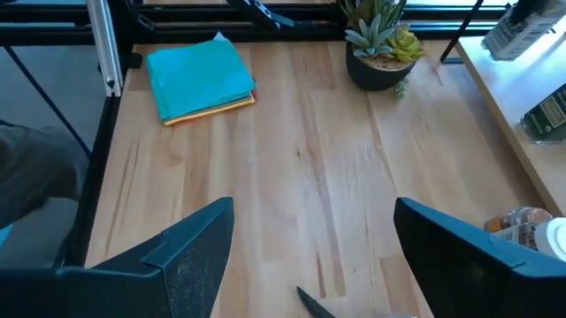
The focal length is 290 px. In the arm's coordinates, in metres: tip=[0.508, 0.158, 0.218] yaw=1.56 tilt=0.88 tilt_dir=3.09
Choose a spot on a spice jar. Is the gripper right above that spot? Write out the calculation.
Spice jar: at (523, 215)
Where the gripper would land: (287, 282)
Gap right in the picture ≈ 0.246 m
Gap up in the picture ≈ 0.060 m
Picture right, in the arm's axes = (cos(yaw), sin(yaw)) = (cos(1.56), sin(1.56)) = (0.011, 1.000)
Picture up, in the arm's axes = (-sin(yaw), cos(yaw)) = (-1.000, 0.011)
Move = gap right · picture right + gap up · picture up = 0.246 · (0.011, 1.000) + 0.060 · (-1.000, 0.011) = (-0.057, 0.247) m
Target = tip + move = (0.508, 0.158) + (-0.057, 0.247) = (0.451, 0.405) m
Length of the move = √((-0.057)² + 0.247²) = 0.253 m
Lined up (within 0.02 m)? 0.253 ≥ 0.02, so no
